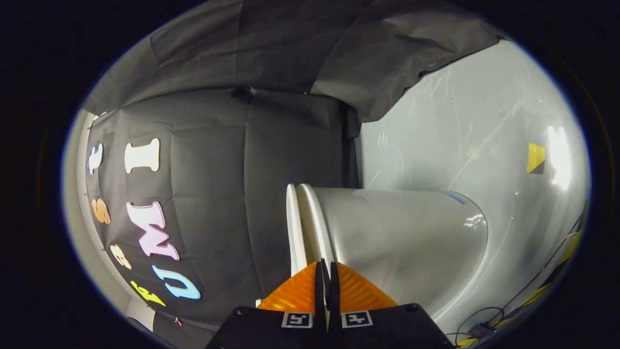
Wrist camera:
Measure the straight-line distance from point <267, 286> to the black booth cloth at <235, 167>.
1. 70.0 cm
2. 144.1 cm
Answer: 1
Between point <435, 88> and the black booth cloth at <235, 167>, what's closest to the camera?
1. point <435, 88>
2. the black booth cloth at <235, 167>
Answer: 1
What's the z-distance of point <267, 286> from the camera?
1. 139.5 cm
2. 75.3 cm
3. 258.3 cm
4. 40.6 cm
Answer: 2
